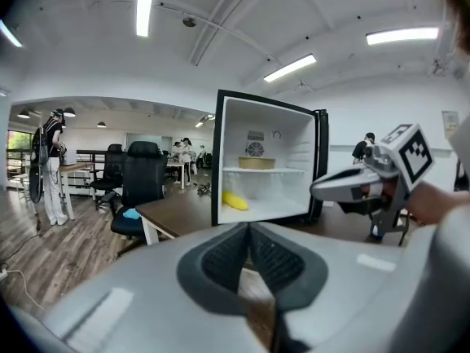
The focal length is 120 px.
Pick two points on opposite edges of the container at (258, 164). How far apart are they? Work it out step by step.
Real span ≈ 15.2 cm
Edges: (239, 163), (274, 163)
Span in the image = 274 − 239 = 35 px
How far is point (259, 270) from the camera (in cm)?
8.2
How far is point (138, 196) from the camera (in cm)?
104.1
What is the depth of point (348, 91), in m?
2.354
